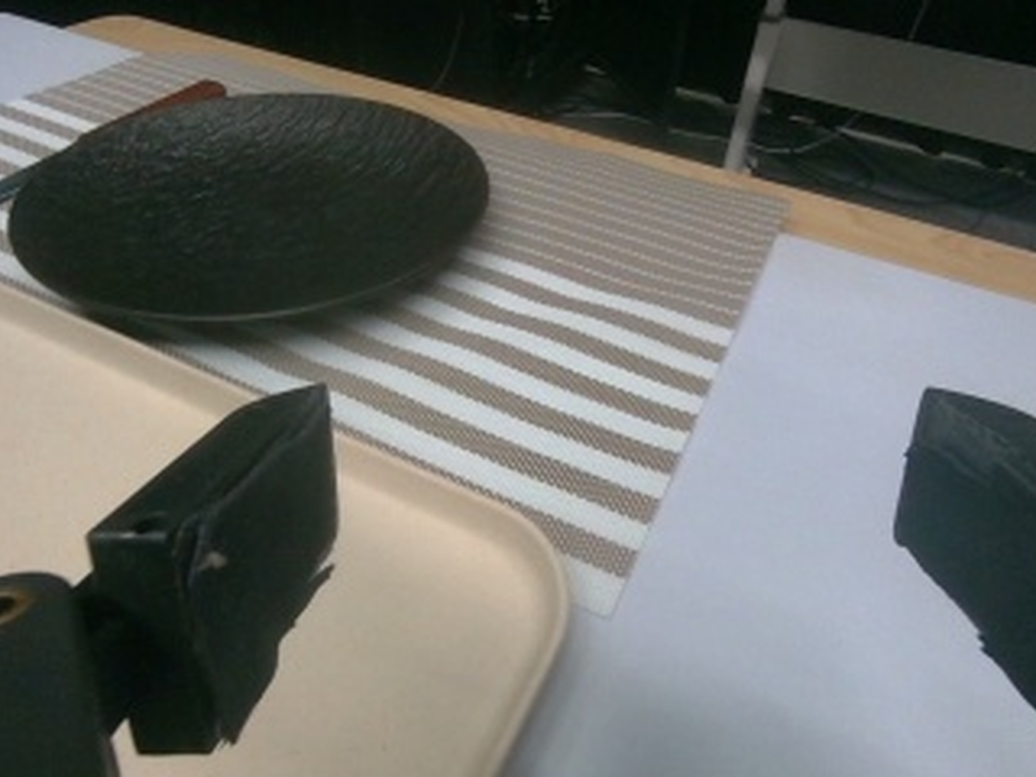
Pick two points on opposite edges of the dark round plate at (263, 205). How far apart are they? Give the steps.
Physical size: about 20.1 cm
Opposite edges: (10, 222), (488, 191)
Size in pixels = sqrt((488 - 10)^2 + (222 - 191)^2) = 479 px
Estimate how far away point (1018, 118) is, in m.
1.36
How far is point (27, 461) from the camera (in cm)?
22.8
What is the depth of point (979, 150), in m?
1.81
